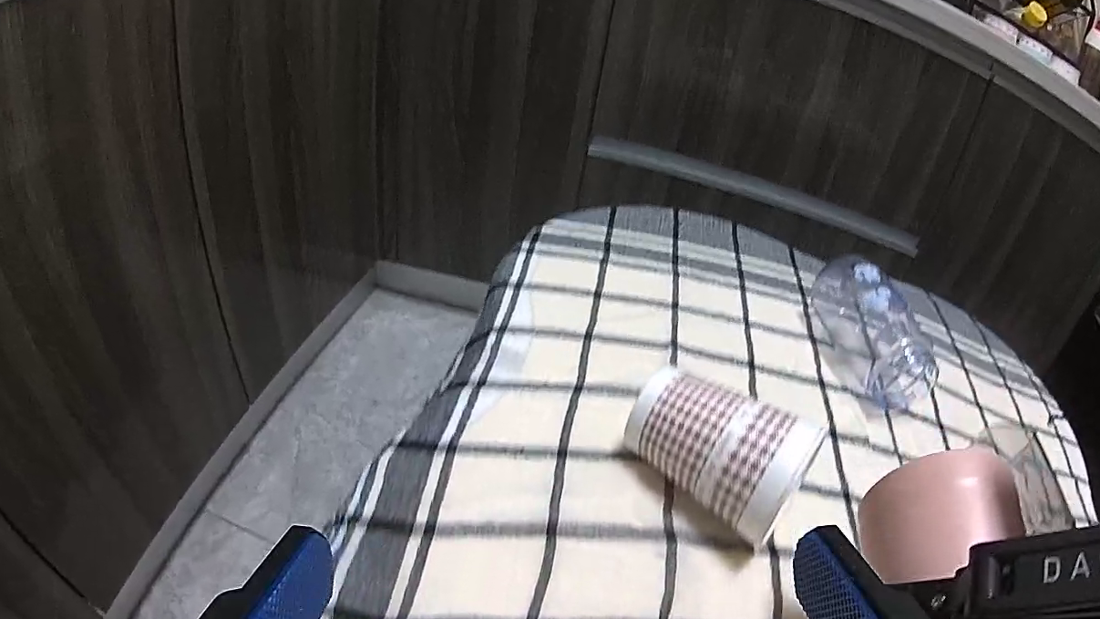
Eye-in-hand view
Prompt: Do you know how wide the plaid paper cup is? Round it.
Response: 6 cm

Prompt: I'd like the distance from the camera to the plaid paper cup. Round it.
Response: 25 cm

